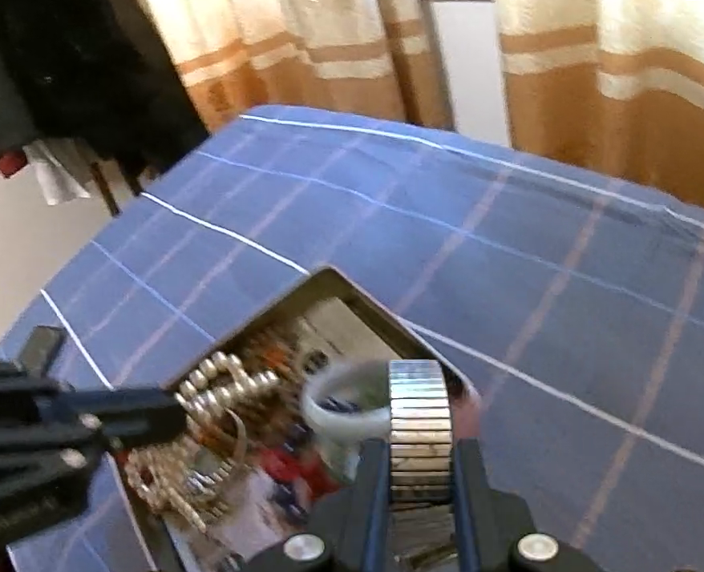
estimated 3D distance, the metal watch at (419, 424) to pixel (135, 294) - 16.7 inches.
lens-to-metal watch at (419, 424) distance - 4.5 inches.
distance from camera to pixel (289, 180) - 20.0 inches.
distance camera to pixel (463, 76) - 34.6 inches.
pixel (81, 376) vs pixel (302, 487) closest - Pixel (302, 487).
